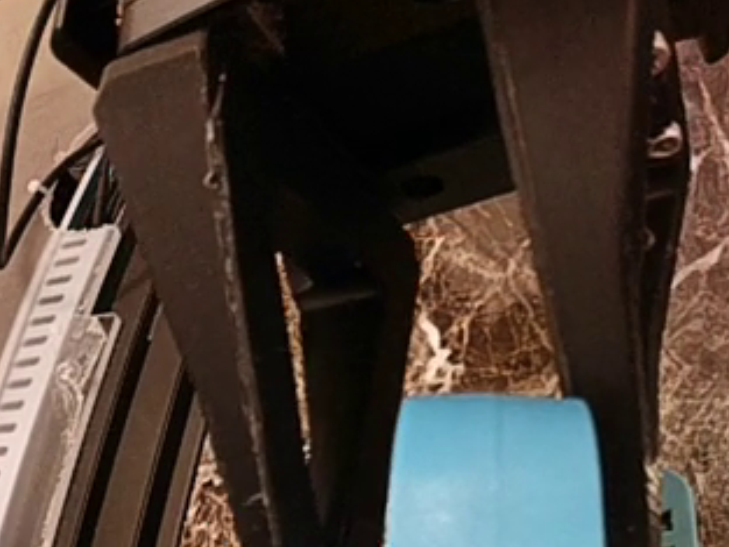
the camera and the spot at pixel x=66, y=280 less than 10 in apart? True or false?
False

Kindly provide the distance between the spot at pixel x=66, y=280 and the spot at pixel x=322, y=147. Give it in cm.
~27.7 cm

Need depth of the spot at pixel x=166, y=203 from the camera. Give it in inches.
Looks like 3.8 in.

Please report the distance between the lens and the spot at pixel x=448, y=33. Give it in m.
The camera is 0.107 m from the spot at pixel x=448, y=33.

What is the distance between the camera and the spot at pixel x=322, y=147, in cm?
The depth is 12.0 cm.

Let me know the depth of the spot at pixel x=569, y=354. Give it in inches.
3.0 in or so.

